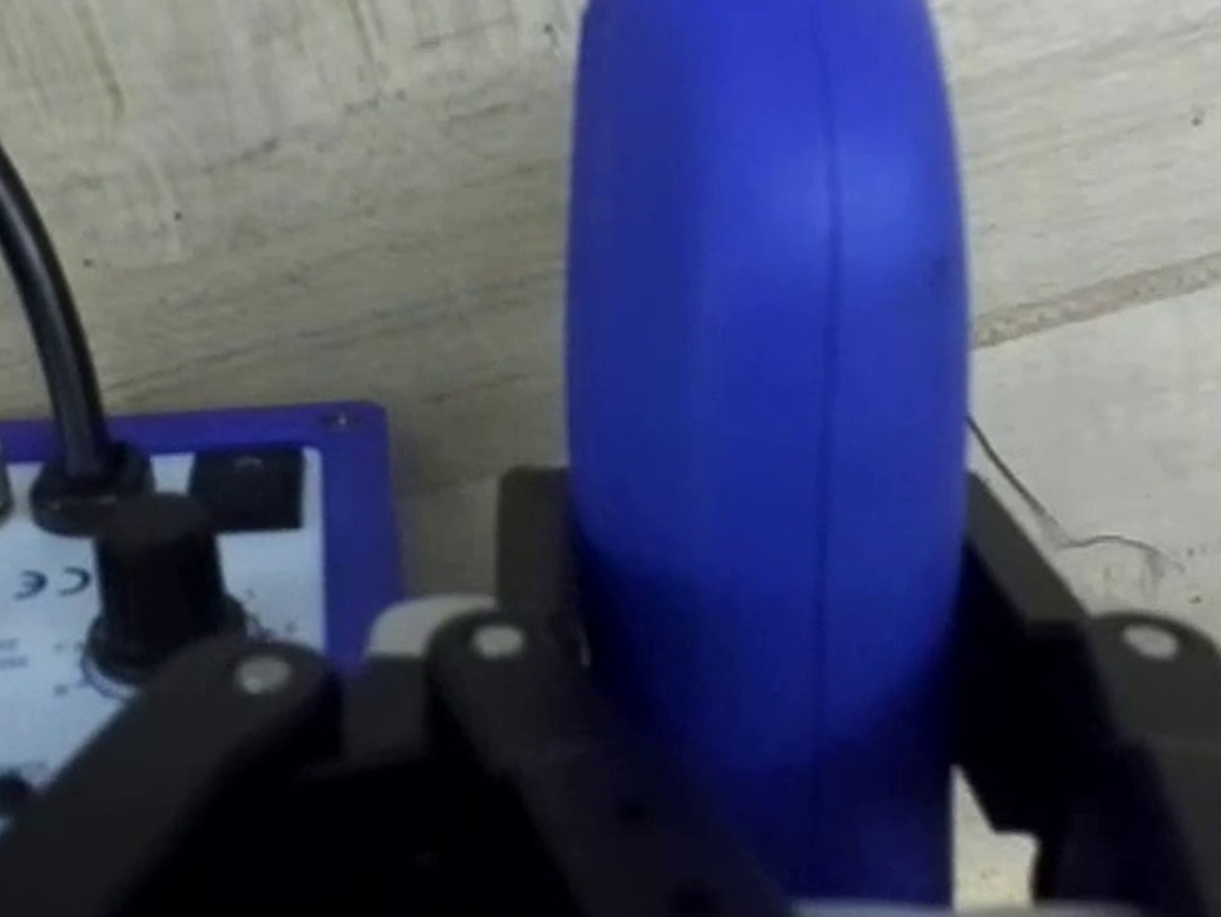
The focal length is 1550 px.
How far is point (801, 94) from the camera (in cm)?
12.4
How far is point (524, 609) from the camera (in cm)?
13.3
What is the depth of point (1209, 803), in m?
0.10
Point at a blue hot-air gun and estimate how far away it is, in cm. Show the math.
Pixel: (763, 178)
Opposite edges: (567, 277), (966, 277)
Size in pixels = 966 − 567 = 399 px
Real size ≈ 3.4 cm
Distance from the camera = focal length × real size / size in pixels = 1550 × 3.4 / 399 = 13.2 cm
